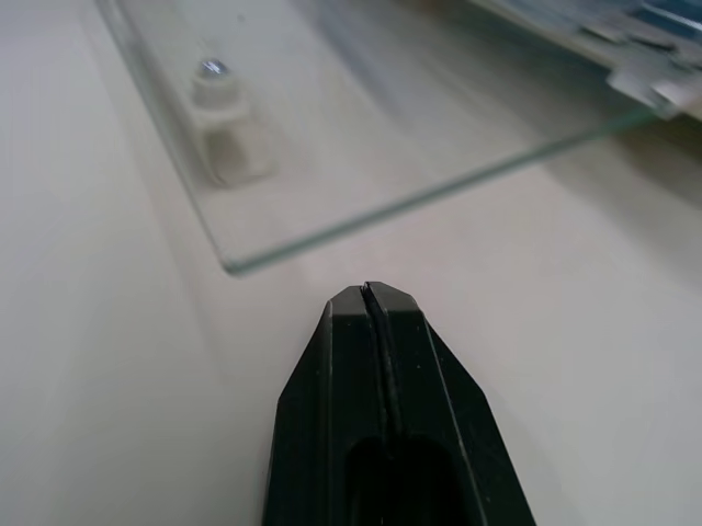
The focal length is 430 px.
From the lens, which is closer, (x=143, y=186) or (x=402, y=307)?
(x=402, y=307)

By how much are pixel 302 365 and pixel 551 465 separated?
58 mm

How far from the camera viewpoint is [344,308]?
3.09 inches

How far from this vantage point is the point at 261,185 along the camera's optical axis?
0.14m

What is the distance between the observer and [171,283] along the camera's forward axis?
114mm

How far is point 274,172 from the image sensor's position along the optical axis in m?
0.14

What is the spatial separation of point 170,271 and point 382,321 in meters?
0.07

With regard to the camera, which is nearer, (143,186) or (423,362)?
(423,362)

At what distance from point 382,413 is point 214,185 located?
0.336 feet

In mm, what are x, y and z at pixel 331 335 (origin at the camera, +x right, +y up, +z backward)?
(-2, -12, -71)

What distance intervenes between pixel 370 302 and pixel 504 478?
0.04 metres

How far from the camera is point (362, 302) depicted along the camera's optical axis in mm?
82

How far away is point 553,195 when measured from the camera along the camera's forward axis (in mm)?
140

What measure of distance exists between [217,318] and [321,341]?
0.138 feet

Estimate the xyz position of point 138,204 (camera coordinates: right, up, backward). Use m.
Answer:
(-0.066, 0.018, -0.137)

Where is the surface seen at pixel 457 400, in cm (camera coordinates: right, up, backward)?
(1.6, -2.0, -6.3)

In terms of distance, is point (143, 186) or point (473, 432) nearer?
point (473, 432)

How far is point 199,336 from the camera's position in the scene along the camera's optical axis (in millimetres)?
103

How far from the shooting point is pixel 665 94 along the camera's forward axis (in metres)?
0.12

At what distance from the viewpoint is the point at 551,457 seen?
0.09m
